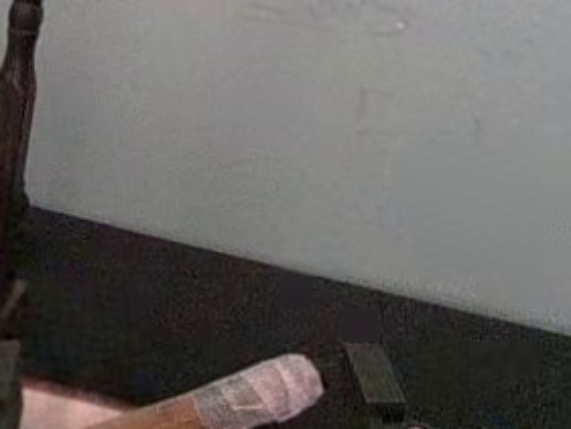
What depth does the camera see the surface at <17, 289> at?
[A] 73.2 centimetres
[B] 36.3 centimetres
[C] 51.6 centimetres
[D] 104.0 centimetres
[B]
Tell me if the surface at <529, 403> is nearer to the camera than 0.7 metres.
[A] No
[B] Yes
[B]
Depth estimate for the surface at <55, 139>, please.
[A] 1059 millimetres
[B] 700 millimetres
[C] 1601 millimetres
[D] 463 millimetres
[D]
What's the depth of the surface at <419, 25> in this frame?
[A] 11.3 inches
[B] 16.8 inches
[B]
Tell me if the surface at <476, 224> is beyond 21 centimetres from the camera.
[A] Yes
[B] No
[A]
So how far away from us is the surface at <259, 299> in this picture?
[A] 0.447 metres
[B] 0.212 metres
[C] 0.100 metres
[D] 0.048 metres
[A]
